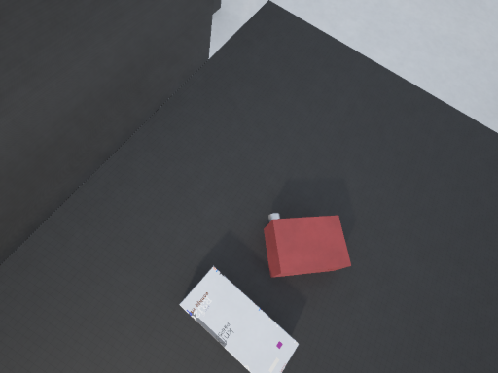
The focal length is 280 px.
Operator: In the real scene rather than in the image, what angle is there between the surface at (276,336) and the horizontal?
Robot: 0°
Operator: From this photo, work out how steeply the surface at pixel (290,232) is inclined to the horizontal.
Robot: 0°
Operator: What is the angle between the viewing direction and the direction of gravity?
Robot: 27°
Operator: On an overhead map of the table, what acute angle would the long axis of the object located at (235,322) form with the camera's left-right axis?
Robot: 39°
